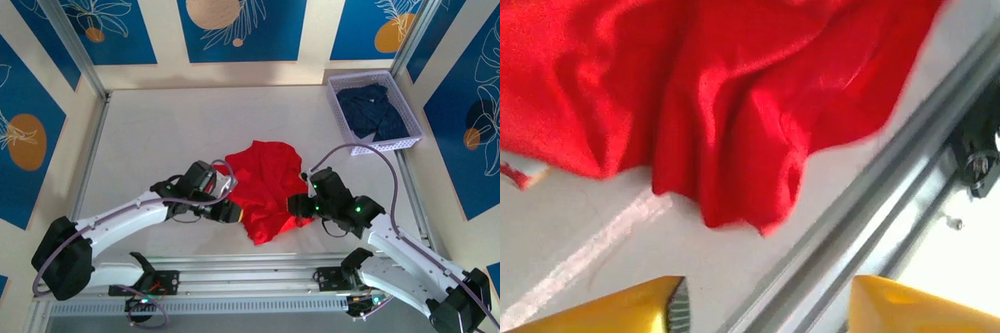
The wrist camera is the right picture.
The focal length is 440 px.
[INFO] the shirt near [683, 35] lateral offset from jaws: left 3.6 centimeters
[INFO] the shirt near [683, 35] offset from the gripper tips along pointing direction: 11.7 centimeters
